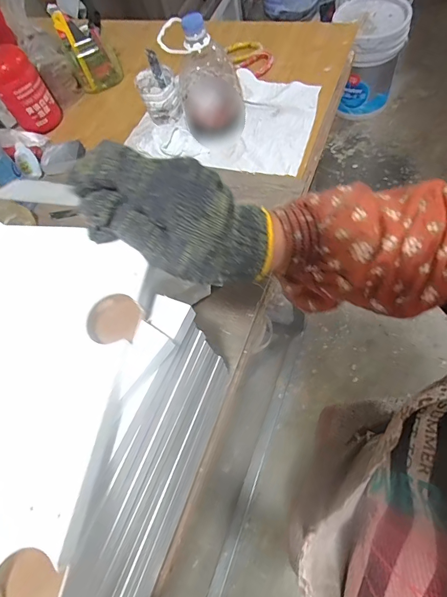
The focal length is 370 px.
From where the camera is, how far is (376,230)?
25.8cm

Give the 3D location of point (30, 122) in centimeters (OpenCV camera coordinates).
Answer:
(-37.8, -34.6, 71.8)

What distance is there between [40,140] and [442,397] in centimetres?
77.8

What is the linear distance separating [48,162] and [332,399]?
3.500 feet

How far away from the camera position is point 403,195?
282 millimetres

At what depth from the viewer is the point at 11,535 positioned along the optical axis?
0.590ft

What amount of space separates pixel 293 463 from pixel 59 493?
112.2cm

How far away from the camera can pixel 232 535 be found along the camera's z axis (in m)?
1.075

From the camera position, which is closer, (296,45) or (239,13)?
(296,45)

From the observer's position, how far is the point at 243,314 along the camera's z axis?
1.540ft

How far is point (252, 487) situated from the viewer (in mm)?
1139

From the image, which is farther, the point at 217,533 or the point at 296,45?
the point at 217,533

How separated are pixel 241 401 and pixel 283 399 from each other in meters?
0.142

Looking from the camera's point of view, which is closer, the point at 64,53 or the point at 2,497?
the point at 2,497

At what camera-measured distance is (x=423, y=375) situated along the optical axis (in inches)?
46.88

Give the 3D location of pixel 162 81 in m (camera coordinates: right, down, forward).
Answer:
(-0.110, -0.388, 0.655)

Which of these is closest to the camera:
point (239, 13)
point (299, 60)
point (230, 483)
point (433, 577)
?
point (433, 577)

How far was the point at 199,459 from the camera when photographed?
0.416 metres

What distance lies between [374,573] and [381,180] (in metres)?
1.611

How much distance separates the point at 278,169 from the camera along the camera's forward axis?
1.926 ft

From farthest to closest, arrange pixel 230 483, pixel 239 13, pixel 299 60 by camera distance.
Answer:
1. pixel 239 13
2. pixel 230 483
3. pixel 299 60

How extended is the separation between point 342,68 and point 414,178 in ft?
3.434

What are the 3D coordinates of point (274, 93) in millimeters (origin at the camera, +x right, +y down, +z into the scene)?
(93, -373, 667)
